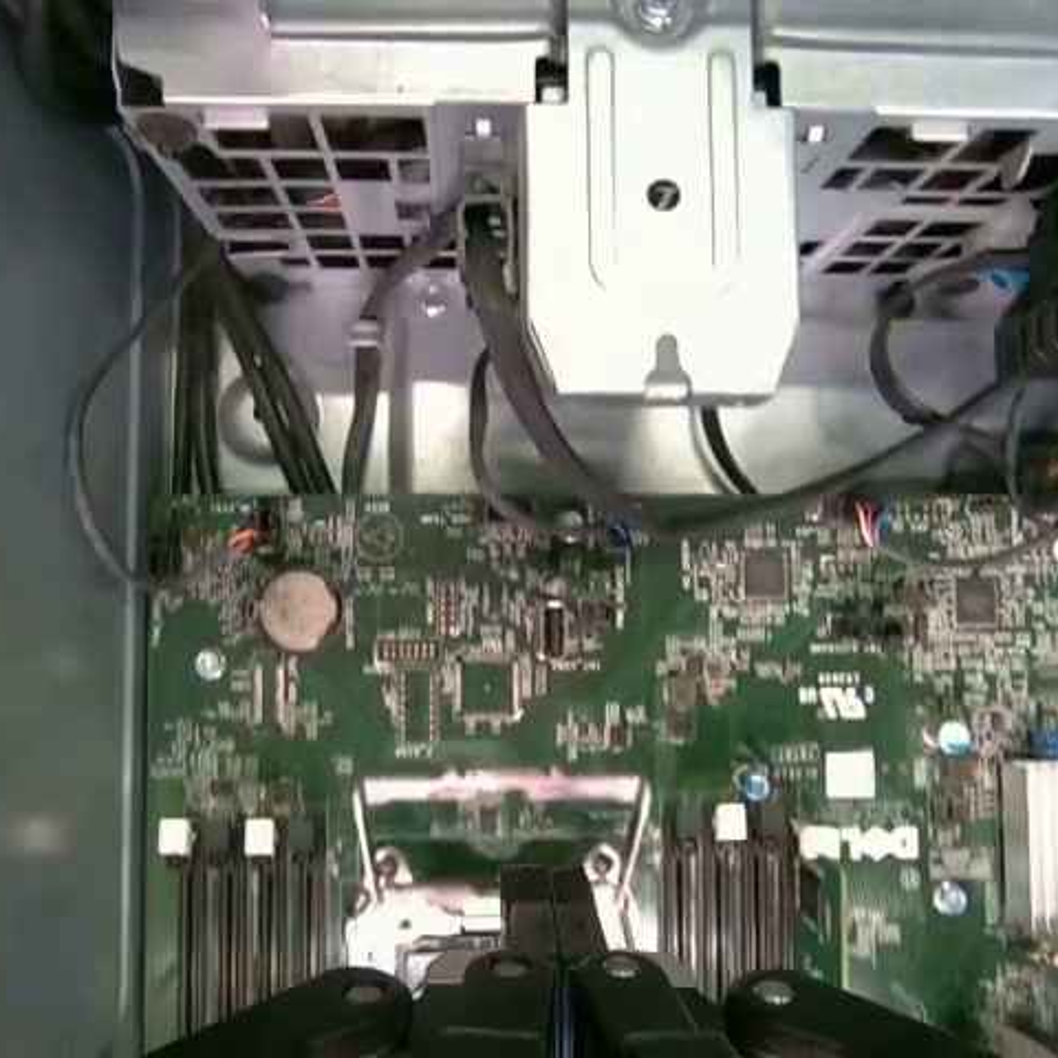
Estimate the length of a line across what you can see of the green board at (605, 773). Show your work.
Actual size ≈ 22.5 cm
Edge pixels: (148, 768), (999, 779)
Size in pixels = √((999 − 148)² + (779 − 768)²) = 851 px
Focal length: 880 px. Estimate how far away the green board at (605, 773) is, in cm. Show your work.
Distance from the camera = focal length × actual size ÷ size in pixels = 880 × 22.5 ÷ 851 = 23.3 cm
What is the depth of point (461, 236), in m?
0.174
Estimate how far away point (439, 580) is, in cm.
23.1
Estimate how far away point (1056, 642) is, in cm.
23.5
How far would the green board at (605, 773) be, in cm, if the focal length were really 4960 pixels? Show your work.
Distance from the camera = focal length × actual size ÷ size in pixels = 4960 × 22.5 ÷ 851 = 131.1 cm
